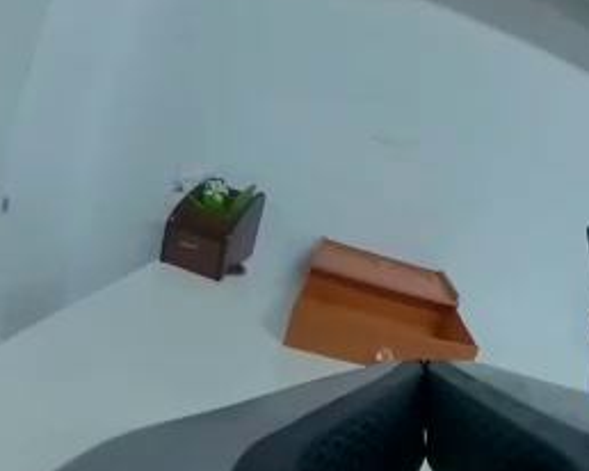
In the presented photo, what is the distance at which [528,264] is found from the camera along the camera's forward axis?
2.087 ft

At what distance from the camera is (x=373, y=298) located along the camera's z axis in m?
0.57

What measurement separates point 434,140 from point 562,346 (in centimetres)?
54.3

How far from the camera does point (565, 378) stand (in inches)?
18.19

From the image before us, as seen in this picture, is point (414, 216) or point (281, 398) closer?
point (281, 398)

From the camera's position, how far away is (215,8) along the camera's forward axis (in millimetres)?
676

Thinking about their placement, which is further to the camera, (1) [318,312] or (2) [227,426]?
(1) [318,312]

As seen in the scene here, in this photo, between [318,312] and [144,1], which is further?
[144,1]

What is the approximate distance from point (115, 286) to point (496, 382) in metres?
0.53

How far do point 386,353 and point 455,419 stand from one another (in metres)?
0.37

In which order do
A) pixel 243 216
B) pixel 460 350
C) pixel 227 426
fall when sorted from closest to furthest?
pixel 227 426 → pixel 460 350 → pixel 243 216

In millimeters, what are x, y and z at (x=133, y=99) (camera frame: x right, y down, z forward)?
(-367, -284, 750)

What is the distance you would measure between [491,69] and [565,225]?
1.276 feet

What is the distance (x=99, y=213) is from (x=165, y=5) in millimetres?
481

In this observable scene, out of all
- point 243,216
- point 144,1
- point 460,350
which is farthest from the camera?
point 144,1

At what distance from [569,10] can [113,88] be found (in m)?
1.05

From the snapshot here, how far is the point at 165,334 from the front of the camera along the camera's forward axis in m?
0.44

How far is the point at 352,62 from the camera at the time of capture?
63.5 centimetres

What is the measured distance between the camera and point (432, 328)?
1.829ft

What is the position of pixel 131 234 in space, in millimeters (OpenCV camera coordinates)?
(-370, 2, 809)

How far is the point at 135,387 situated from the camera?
1.132 ft

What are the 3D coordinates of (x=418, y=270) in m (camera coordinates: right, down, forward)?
(0.245, 0.076, 0.666)

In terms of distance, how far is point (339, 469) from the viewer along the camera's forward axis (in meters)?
0.07
